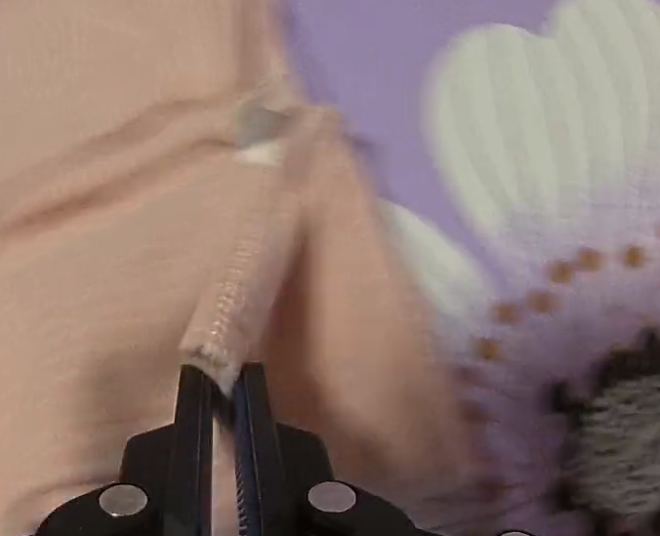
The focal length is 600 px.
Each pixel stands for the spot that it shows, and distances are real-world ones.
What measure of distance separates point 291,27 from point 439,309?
118mm

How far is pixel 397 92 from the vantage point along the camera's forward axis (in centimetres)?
18.0

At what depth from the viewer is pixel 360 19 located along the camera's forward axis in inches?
7.71

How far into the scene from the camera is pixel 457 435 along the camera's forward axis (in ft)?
0.452

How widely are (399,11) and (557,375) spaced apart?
0.128 metres

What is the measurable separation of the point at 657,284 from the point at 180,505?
0.391 ft

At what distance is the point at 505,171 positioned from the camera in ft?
0.520

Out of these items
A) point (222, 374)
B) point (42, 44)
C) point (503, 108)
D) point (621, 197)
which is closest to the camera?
point (222, 374)

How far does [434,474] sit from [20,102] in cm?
22.0

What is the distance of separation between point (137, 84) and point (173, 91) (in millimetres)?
19

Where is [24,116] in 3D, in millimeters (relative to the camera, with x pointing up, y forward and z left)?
(64, 224, 127)

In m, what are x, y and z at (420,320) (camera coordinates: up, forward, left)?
(-0.013, 0.151, -0.023)

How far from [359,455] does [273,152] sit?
9.2 centimetres

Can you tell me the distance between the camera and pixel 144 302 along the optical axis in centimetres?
17.3

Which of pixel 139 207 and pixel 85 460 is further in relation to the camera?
pixel 139 207

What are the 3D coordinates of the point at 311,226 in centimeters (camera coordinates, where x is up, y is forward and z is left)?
(1.1, 16.8, 0.5)

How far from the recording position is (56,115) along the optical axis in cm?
21.8

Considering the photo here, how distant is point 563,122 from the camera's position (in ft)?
0.516

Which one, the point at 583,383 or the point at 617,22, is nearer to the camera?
the point at 583,383

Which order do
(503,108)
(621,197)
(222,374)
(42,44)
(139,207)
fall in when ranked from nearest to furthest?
1. (222,374)
2. (621,197)
3. (503,108)
4. (139,207)
5. (42,44)

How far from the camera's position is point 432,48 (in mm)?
181

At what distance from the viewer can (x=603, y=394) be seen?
0.426 feet
